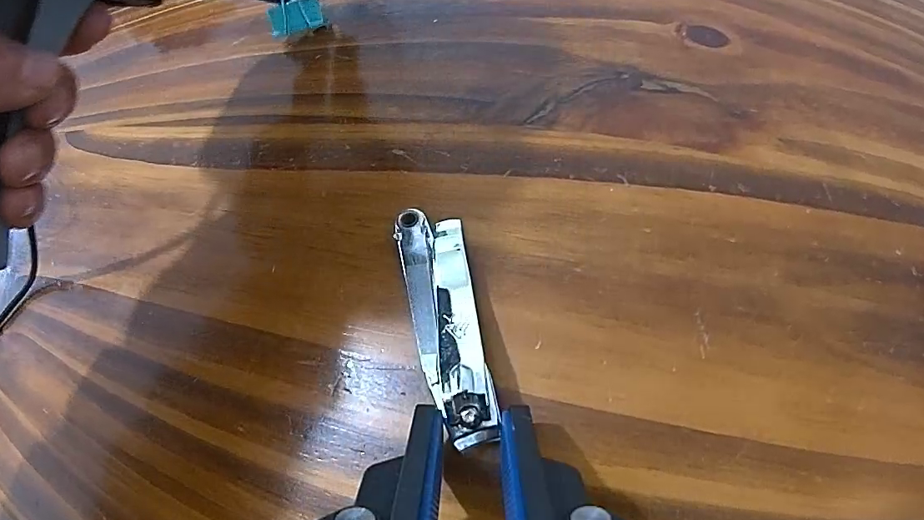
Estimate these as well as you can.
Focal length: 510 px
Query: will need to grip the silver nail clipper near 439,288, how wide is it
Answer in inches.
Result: Just about 0.7 inches.
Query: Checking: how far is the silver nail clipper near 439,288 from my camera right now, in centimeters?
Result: 14.5 centimeters from the camera.
